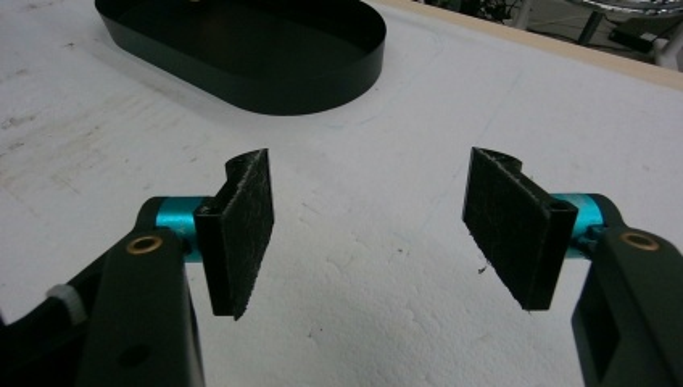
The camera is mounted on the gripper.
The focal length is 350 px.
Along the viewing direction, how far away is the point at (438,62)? 30.6 cm
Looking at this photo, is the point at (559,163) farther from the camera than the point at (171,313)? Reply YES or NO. YES
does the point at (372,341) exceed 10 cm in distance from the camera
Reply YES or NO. YES
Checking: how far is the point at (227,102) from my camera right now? 26.9 cm
